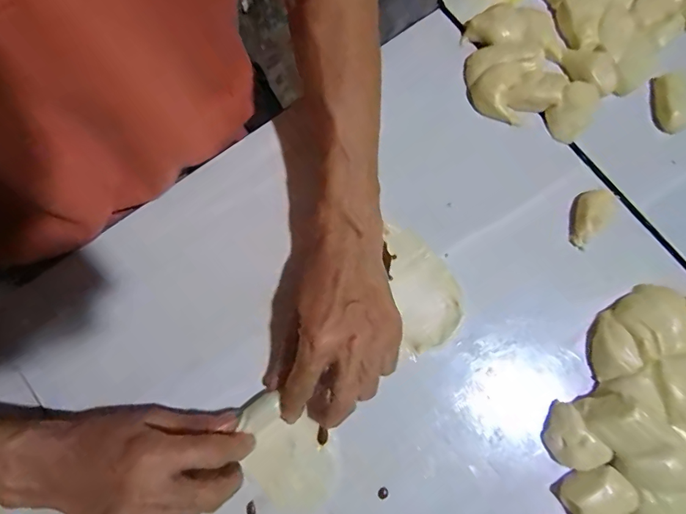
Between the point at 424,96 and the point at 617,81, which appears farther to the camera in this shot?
the point at 424,96

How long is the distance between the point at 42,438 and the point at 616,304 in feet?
1.462

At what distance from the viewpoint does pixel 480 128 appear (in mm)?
441

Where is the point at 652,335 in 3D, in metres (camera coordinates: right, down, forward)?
(0.250, 0.063, 0.332)

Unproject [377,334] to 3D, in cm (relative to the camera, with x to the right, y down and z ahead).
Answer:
(2.5, 5.5, 29.2)

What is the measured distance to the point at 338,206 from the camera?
0.307 m

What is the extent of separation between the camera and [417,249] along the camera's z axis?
0.363 m

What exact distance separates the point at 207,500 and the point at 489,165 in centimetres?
39.8

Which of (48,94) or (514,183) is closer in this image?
(48,94)

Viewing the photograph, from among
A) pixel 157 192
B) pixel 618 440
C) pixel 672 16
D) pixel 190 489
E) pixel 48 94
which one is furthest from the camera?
pixel 672 16

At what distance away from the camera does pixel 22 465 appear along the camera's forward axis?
0.914 ft

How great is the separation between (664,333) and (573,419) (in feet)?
0.339

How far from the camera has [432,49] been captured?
0.447m

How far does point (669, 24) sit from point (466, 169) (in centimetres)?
23.4

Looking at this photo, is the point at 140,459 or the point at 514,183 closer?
the point at 140,459

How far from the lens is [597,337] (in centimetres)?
34.9

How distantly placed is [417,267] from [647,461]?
22.5 cm

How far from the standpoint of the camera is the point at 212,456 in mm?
292

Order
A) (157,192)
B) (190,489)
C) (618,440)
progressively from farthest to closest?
(157,192) > (618,440) > (190,489)

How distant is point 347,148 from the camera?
0.988 feet

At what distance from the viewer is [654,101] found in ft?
1.328

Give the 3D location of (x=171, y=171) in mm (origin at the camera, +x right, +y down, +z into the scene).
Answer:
(-144, -72, 356)

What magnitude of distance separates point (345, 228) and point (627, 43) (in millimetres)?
350
